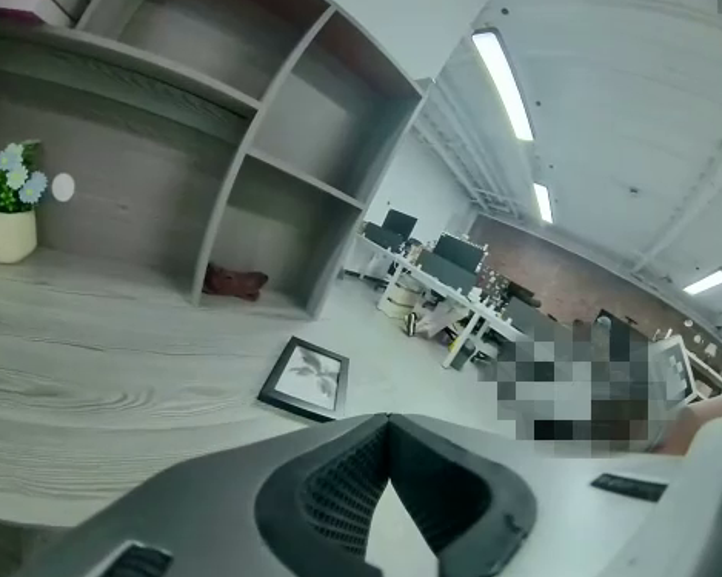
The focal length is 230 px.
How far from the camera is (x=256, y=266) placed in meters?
0.54

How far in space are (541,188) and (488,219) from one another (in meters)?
2.24

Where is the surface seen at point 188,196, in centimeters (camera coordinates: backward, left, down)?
(-38.5, 33.3, -17.5)

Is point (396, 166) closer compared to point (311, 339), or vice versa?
point (311, 339)

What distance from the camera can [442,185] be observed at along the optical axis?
13.575 feet

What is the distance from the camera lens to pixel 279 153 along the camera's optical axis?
0.44 meters

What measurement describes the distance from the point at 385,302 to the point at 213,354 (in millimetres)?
2947

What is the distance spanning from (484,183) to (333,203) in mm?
4685

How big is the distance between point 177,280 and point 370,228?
3.46 metres

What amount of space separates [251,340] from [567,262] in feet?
17.15

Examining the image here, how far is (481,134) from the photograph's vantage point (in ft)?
8.74

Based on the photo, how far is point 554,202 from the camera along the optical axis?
3.00 meters

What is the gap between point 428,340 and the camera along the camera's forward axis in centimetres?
288.2

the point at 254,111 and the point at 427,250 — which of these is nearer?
the point at 254,111

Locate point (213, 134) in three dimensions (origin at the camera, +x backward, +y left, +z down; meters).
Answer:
(-0.356, 0.281, -0.282)

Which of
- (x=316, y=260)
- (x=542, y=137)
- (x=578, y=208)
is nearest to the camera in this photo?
(x=316, y=260)

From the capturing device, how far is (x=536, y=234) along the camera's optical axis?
12.947ft

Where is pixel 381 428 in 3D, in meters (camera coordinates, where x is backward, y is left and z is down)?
(-0.093, -0.008, 0.062)

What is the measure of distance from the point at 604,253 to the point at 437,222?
133.13 inches

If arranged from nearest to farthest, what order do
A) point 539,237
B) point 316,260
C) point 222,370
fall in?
point 222,370
point 316,260
point 539,237

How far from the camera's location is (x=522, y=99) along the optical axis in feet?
4.27

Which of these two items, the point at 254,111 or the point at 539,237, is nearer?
the point at 254,111

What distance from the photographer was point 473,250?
7.681ft
